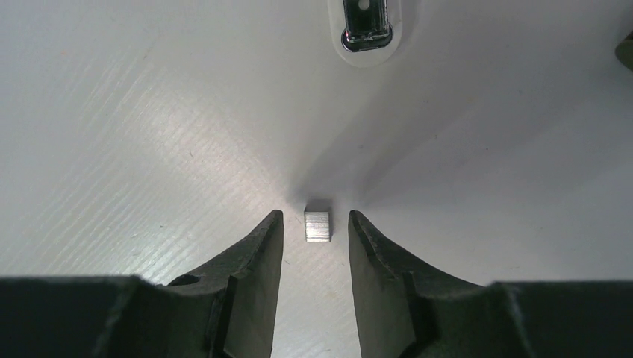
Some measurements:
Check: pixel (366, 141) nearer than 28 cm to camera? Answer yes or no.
Yes.
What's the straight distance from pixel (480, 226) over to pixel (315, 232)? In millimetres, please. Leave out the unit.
80
